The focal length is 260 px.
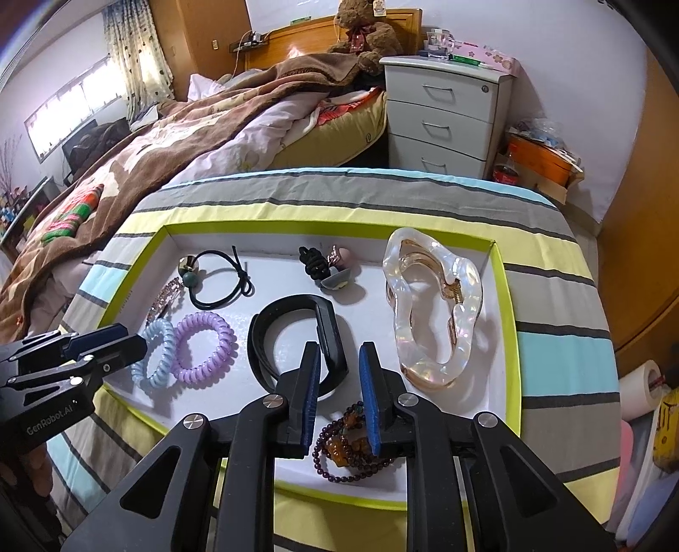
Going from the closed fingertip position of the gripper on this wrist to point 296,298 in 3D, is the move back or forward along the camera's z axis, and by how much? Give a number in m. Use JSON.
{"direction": "forward", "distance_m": 0.029}

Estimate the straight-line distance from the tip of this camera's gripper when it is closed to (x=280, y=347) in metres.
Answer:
0.04

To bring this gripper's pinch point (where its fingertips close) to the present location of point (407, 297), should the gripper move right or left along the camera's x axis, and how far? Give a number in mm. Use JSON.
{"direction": "right", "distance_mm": 33}

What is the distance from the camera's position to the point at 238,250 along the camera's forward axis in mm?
204

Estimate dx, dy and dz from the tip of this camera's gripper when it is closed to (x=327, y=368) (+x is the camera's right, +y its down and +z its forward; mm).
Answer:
(-7, 10, 13)

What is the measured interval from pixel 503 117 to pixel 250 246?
1.03 m

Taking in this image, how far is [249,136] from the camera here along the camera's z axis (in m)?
0.53

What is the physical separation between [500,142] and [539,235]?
88.5cm

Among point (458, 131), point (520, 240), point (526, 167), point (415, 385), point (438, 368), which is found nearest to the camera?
point (438, 368)

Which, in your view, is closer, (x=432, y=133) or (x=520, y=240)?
(x=520, y=240)

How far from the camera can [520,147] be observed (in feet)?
2.31

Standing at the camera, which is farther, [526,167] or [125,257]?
[526,167]

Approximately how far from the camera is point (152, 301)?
0.19m

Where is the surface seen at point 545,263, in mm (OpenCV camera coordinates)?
(173, -19, 166)

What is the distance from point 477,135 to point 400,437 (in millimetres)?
874

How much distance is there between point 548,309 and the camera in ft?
0.47

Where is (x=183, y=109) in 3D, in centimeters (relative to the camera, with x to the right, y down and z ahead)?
(-86.0, -98.4, 102.3)

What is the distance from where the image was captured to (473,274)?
115 millimetres

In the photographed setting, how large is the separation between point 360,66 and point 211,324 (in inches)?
40.31

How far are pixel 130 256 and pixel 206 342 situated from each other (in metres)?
0.19

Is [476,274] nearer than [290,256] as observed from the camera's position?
Yes

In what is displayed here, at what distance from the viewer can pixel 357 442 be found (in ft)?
0.35

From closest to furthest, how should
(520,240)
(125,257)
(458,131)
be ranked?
(520,240) → (125,257) → (458,131)

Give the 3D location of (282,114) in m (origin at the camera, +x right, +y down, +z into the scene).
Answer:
(-0.152, -0.468, 0.596)

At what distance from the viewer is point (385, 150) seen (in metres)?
0.97

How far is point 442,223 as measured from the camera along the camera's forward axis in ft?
0.67

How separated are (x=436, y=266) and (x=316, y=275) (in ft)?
0.25
